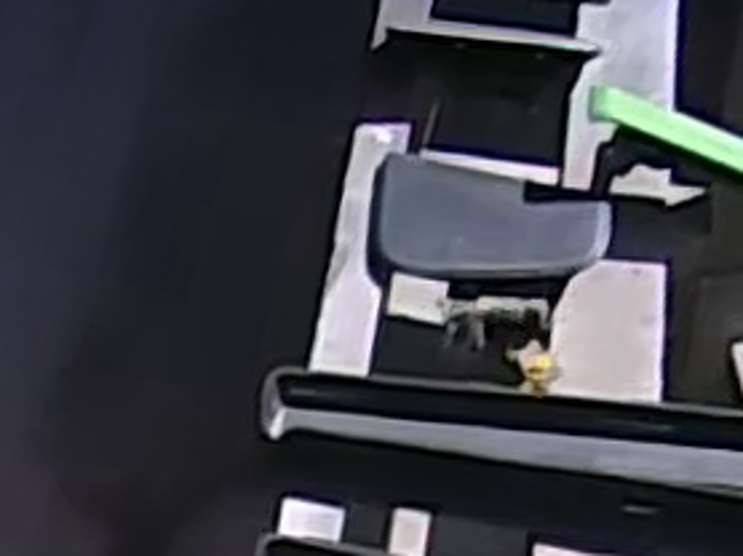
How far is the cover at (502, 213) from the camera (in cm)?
78.8
